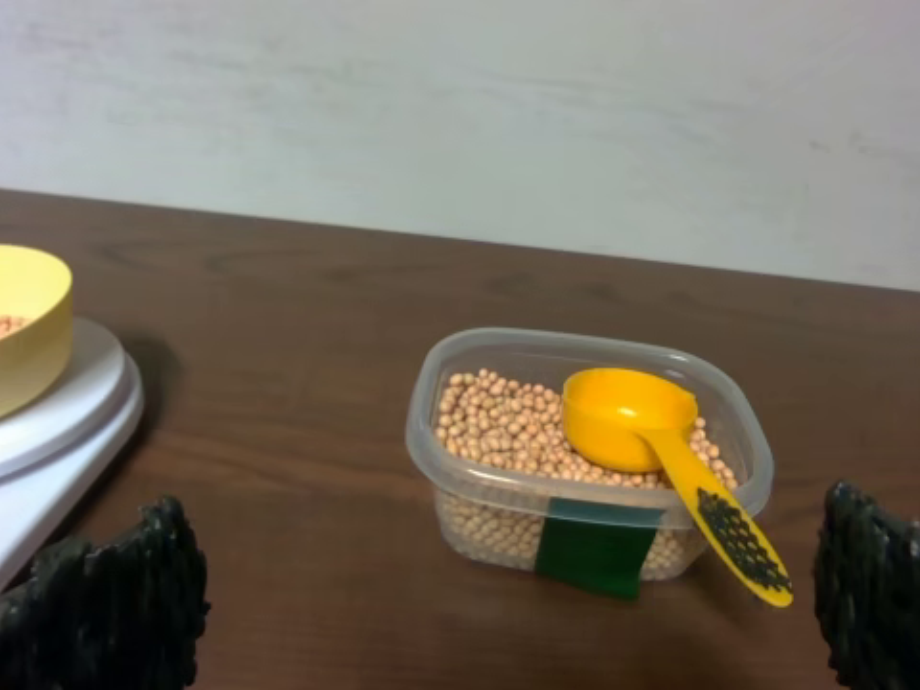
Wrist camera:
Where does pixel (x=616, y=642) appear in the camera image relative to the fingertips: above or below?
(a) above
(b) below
b
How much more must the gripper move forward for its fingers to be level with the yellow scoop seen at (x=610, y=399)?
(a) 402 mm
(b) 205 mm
b
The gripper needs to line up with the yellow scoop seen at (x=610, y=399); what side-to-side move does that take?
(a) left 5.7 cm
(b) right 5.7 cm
b
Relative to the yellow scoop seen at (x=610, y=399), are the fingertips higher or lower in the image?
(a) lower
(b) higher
a
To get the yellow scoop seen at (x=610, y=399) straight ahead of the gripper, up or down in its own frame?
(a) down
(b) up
a
